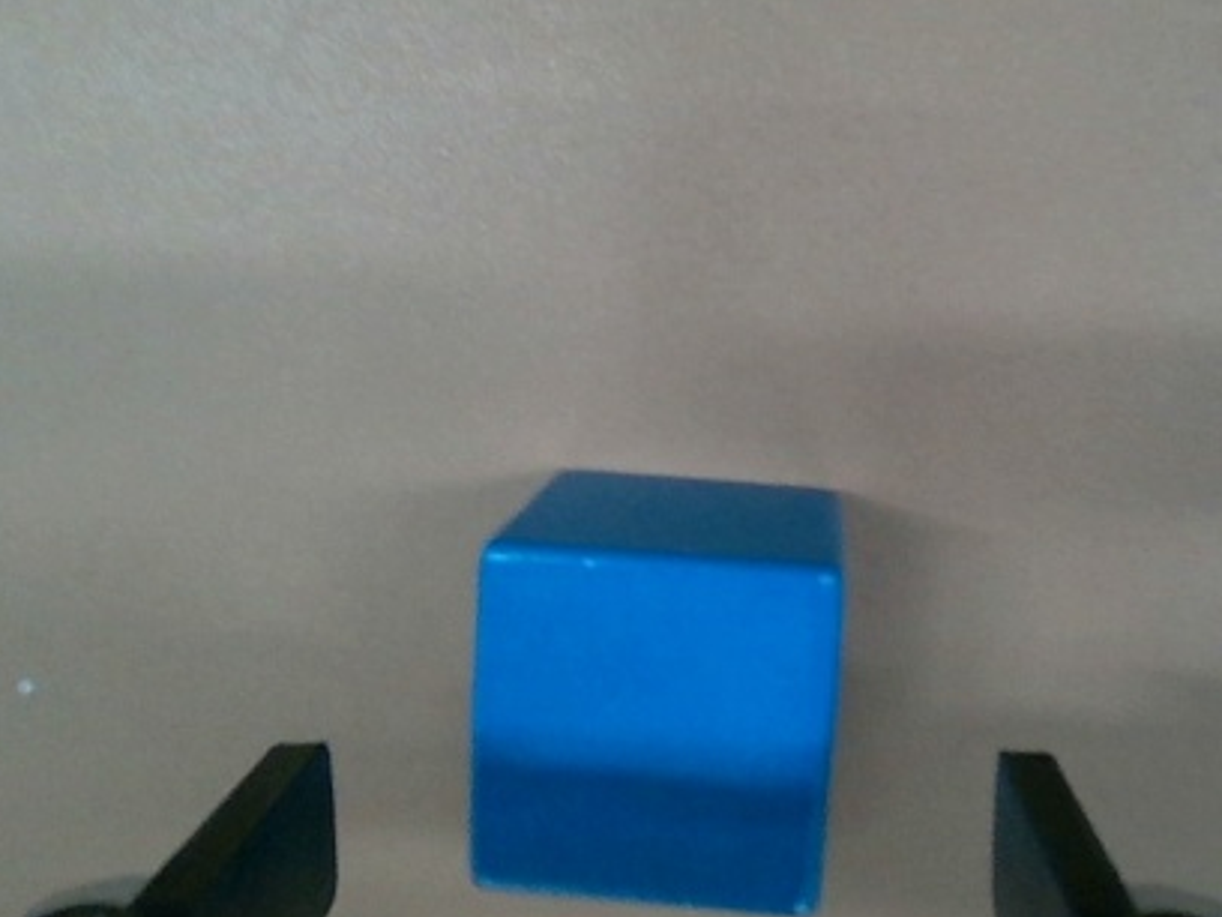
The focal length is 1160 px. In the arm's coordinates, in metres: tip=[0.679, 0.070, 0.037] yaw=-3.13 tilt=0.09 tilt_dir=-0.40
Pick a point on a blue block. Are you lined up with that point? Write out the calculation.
Blue block: at (660, 687)
Spot straight below the gripper: (677, 783)
Offset right in the picture ≈ -0.001 m
Offset up in the picture ≈ 0.016 m
Picture right, in the arm's axes = (cos(yaw), sin(yaw)) = (cos(-3.13), sin(-3.13)) = (-1.000, -0.012)
Picture up, in the arm's axes = (-sin(yaw), cos(yaw)) = (0.012, -1.000)
Move = offset right × picture right + offset up × picture up = -0.001 × (-1.000, -0.012) + 0.016 × (0.012, -1.000) = (0.001, -0.016) m
Goal = tip + move = (0.679, 0.070) + (0.001, -0.016) = (0.680, 0.054) m
Distance to move = √(0.001² + (-0.016)²) = 0.016 m
Lined up (within 0.02 m)? 0.016 < 0.02, so yes
